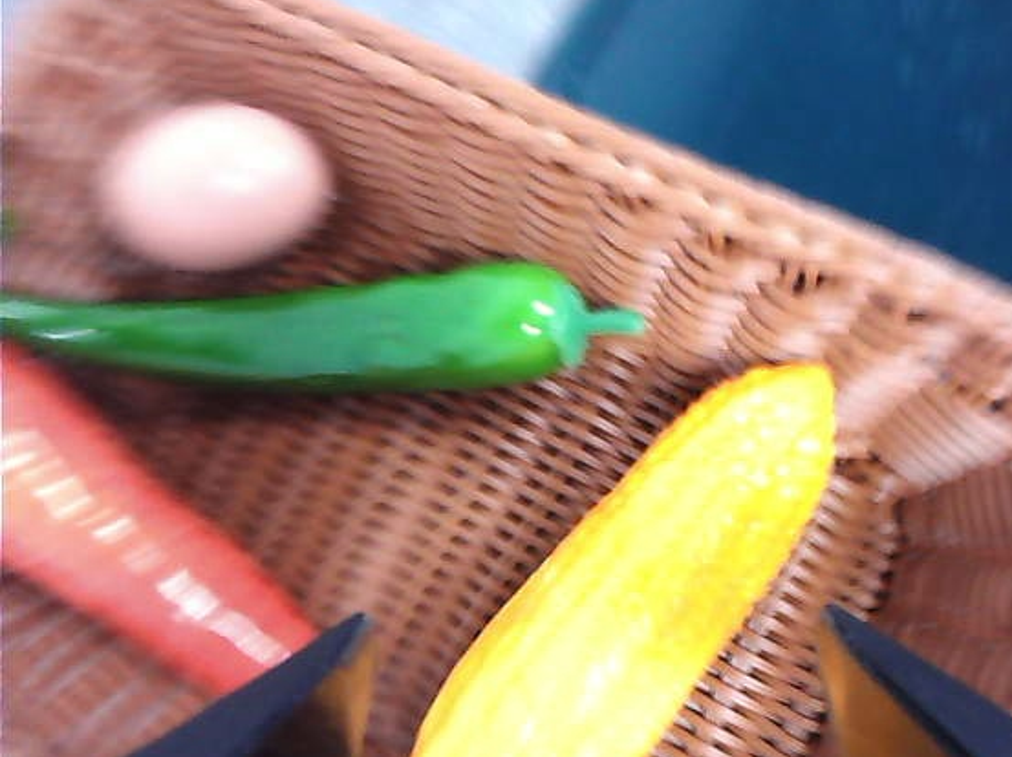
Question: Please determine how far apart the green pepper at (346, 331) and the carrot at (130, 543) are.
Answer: 7.5cm.

